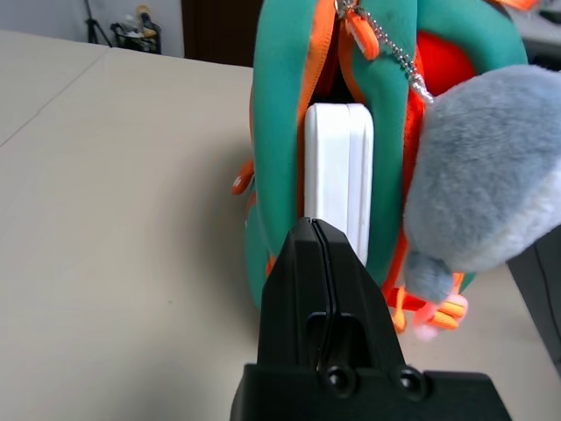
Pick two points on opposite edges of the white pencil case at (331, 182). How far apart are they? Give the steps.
True span ≈ 3.1 cm
Endpoints: (304, 182), (371, 184)
Span in the image = √((371 − 304)² + (184 − 182)²) = 67 px
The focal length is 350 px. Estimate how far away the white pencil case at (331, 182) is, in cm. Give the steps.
Depth = focal length × true span / span in the image = 350 × 3.1 / 67 = 16.2 cm
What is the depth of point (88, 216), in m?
0.35
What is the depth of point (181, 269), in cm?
31.6
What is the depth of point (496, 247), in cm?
13.1
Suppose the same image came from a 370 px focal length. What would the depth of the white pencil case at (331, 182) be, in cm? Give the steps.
Depth = focal length × true span / span in the image = 370 × 3.1 / 67 = 17.1 cm
